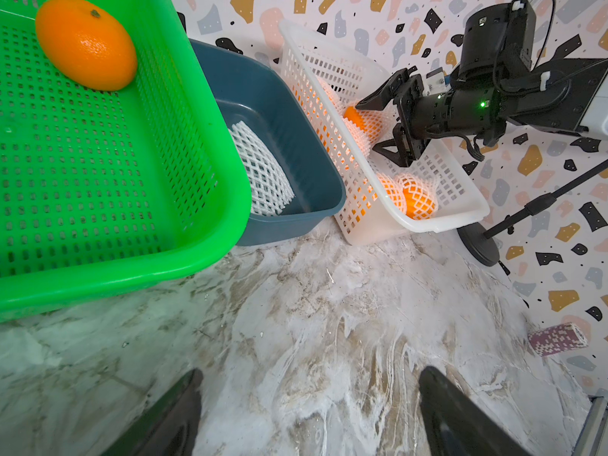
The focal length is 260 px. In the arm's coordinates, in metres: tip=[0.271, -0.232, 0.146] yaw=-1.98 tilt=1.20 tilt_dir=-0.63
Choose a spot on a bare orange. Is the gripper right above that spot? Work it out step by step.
Bare orange: at (84, 46)
Going straight down, the gripper lands at: (219, 418)
Offset right in the picture ≈ -0.188 m
Offset up in the picture ≈ 0.251 m
Picture right, in the arm's axes = (cos(yaw), sin(yaw)) = (cos(-1.98), sin(-1.98)) = (-0.398, -0.917)
Picture up, in the arm's axes = (-sin(yaw), cos(yaw)) = (0.917, -0.398)
Move = offset right * picture right + offset up * picture up = -0.188 * (-0.398, -0.917) + 0.251 * (0.917, -0.398) = (0.305, 0.072) m
Goal = tip + move = (0.271, -0.232) + (0.305, 0.072) = (0.576, -0.160) m
Distance to move = sqrt(0.305^2 + 0.072^2) = 0.313 m
Lined up (within 0.02 m)? 0.313 >= 0.02, so no
